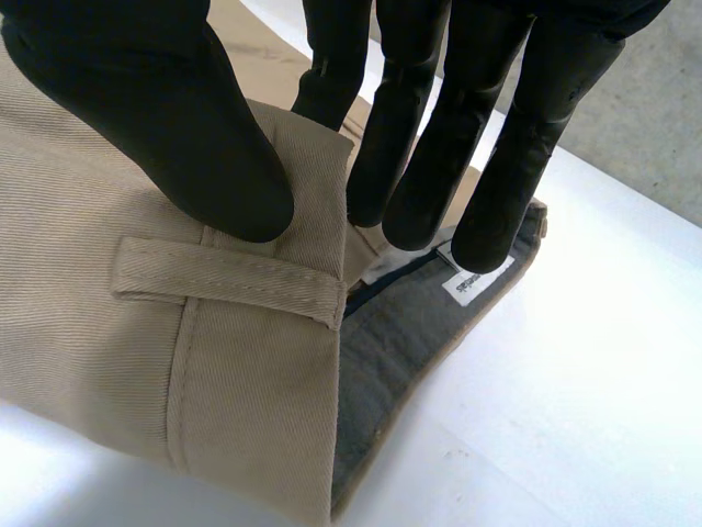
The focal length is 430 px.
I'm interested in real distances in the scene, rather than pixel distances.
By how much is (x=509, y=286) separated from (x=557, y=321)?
3.4 centimetres

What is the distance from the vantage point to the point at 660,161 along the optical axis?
54.9 cm

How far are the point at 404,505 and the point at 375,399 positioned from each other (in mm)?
39

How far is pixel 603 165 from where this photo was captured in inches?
22.92

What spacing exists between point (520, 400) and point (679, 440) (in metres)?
0.093

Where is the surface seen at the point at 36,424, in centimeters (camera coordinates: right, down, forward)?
(-10.2, 5.4, 14.0)

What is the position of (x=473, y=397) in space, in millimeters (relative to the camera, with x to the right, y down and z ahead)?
(56, 61, 191)

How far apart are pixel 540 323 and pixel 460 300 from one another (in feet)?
0.171

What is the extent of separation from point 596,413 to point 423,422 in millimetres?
98

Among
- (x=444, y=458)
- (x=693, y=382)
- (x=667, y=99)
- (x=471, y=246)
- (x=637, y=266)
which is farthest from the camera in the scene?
(x=667, y=99)

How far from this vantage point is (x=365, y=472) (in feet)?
0.501

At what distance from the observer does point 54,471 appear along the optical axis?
0.132m

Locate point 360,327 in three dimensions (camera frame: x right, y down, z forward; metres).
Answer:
(0.006, 0.031, 0.200)

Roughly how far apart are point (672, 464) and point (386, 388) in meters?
0.147

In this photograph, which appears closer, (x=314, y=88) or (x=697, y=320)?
(x=314, y=88)

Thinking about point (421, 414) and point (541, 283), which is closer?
point (421, 414)

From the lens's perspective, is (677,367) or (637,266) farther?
(637,266)

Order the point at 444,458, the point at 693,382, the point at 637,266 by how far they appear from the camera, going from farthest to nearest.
the point at 637,266 > the point at 693,382 > the point at 444,458

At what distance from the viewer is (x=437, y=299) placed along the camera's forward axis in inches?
9.14

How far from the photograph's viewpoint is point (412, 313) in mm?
218

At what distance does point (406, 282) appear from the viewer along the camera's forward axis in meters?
0.235

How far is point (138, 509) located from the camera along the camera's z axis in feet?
0.429

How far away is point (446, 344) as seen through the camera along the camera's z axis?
0.208 meters
